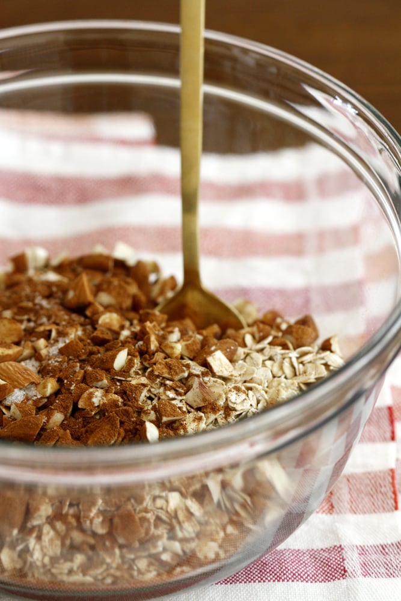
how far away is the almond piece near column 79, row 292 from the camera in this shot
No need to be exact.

16 in

